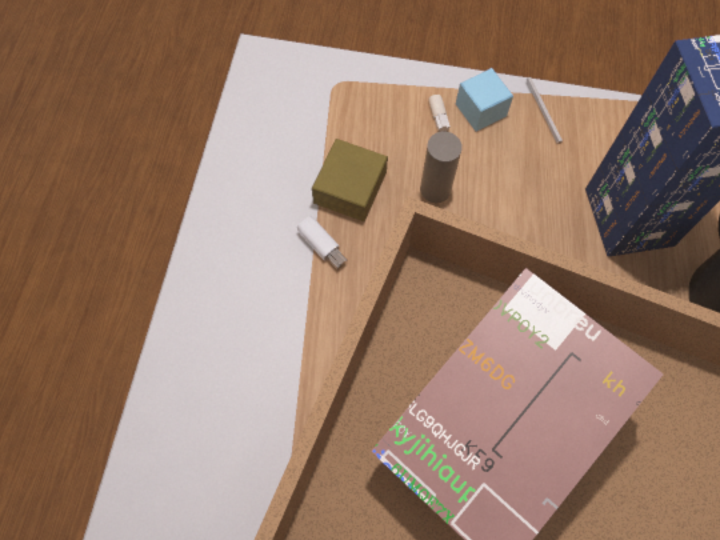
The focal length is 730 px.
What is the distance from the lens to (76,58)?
1838 mm

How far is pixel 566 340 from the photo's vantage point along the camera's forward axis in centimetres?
54.0

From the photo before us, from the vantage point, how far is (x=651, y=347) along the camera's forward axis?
2.100 feet

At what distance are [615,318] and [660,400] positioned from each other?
0.079 m

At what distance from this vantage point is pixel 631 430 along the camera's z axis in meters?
0.614

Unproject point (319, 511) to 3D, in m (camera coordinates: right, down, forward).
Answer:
(-0.032, 0.191, 0.589)

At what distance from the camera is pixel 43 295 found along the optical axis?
1.603 m

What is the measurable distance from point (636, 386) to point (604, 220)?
19.5 cm

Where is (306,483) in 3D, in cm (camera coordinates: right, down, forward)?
(-4.2, 16.8, 58.7)

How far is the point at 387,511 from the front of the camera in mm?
589

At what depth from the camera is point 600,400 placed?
1.723 feet

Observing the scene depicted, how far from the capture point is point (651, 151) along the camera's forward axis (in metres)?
0.557
